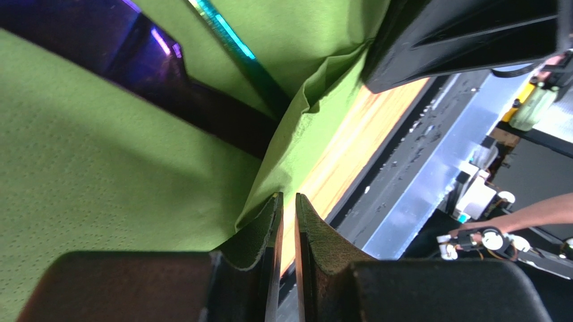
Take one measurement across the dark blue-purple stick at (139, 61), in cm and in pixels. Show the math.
Actual span ≈ 1.9 cm
Endpoints: (126, 88), (158, 26)
Apparent span = √((158 - 126)² + (88 - 26)²) = 70 px
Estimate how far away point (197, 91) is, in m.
0.096
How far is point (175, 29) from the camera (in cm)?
8.1
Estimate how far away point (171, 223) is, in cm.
11.9
